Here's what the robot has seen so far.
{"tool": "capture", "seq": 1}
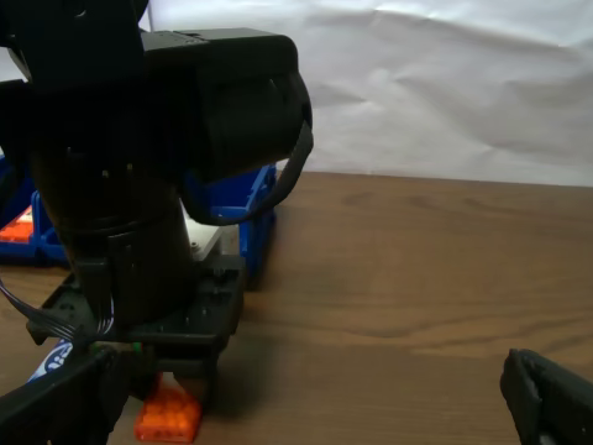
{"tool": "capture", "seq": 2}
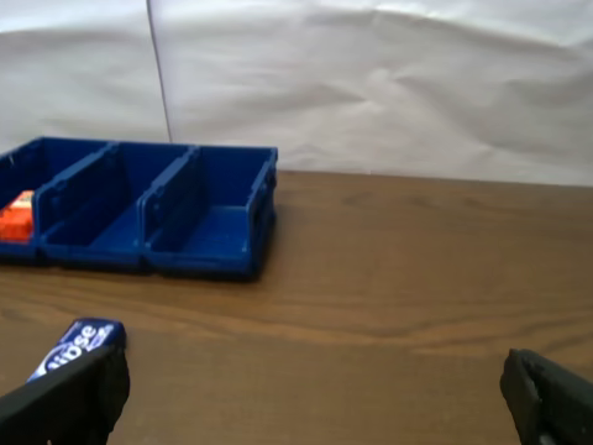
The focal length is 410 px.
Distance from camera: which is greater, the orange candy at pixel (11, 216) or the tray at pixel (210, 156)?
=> the tray
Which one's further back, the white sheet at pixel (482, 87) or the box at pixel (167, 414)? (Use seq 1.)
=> the white sheet
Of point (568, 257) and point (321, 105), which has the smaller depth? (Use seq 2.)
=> point (568, 257)
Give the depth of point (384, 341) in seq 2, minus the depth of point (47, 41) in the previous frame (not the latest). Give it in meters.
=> 0.19 m
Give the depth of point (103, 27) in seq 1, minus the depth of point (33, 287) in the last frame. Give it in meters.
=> -0.25 m
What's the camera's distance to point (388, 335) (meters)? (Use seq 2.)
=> 0.33 m
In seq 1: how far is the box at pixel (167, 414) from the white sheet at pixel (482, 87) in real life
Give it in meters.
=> 0.52 m
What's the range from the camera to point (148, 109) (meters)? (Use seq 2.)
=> 0.60 m
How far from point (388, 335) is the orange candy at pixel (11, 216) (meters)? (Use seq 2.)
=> 0.38 m
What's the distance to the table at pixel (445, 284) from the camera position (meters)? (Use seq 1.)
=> 0.38 m
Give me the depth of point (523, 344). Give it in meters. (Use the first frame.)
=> 0.32 m
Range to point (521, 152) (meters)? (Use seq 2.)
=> 0.56 m
